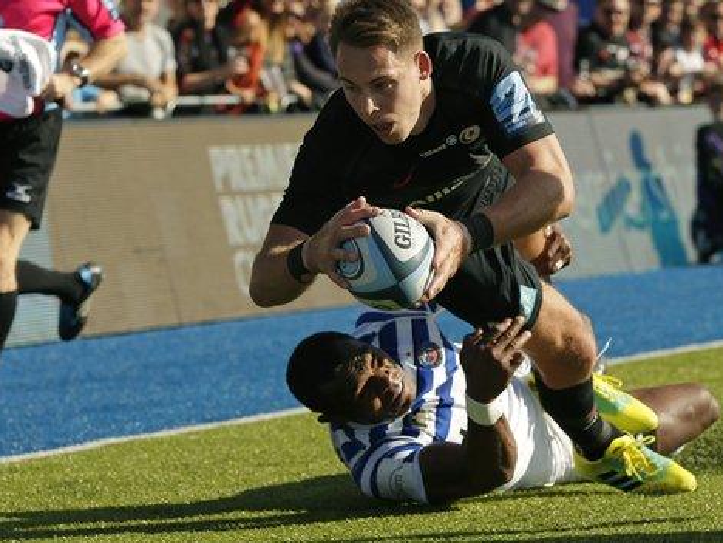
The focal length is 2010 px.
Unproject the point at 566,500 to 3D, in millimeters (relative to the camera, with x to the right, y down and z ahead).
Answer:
(731, 817, 7188)

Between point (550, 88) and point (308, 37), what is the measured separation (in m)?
2.84

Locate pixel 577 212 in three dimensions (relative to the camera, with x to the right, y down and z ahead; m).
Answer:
(1.95, -0.53, 18.22)

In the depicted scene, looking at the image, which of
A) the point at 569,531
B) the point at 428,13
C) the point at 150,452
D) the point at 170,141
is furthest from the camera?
the point at 428,13

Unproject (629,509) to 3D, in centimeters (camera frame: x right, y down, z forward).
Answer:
(92, 82, 691)

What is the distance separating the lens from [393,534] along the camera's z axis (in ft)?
21.5

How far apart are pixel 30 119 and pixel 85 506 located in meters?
2.95

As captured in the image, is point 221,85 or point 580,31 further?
point 580,31

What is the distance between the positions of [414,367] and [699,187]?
12954 millimetres

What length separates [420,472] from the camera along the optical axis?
22.6 feet

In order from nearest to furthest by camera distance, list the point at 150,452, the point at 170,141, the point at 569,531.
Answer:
the point at 569,531, the point at 150,452, the point at 170,141

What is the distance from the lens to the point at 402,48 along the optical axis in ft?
20.7

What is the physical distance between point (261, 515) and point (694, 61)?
1549 cm

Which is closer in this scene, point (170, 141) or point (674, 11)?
point (170, 141)

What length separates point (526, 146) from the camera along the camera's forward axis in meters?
6.47

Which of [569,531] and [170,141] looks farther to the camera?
[170,141]

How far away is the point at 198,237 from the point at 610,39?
6896 mm

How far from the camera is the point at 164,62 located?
15688mm

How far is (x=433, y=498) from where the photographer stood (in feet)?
22.6

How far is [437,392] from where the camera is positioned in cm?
723

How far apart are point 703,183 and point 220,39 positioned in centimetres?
560

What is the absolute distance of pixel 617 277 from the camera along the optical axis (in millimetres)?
18243

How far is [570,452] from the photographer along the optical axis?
295 inches
